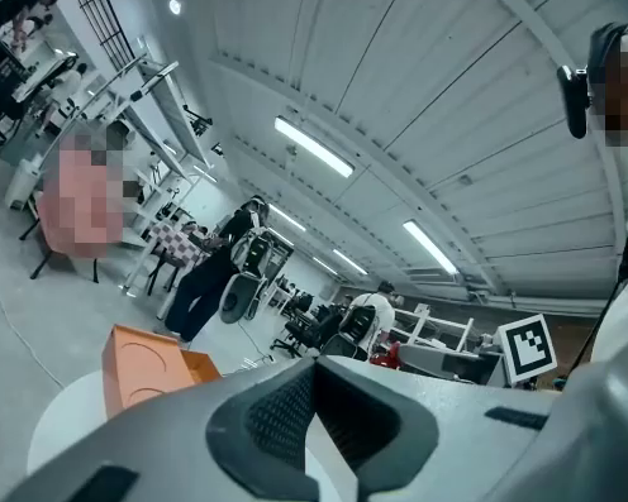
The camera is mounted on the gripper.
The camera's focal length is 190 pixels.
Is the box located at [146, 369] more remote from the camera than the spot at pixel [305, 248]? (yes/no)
no
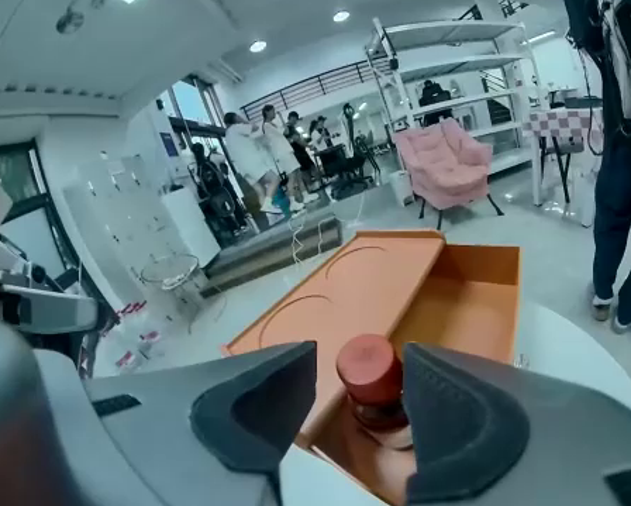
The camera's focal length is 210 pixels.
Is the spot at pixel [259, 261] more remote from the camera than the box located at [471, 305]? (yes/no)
yes
